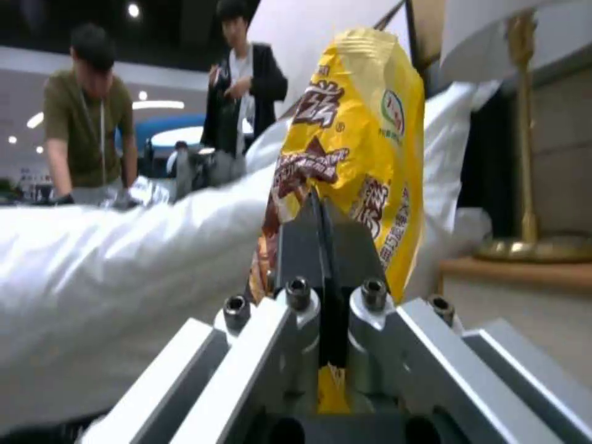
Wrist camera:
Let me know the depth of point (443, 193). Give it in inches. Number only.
30.2
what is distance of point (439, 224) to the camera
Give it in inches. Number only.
27.4
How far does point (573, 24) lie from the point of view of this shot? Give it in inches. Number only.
24.6
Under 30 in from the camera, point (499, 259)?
yes
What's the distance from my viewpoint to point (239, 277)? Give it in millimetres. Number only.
497
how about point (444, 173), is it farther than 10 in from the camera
yes
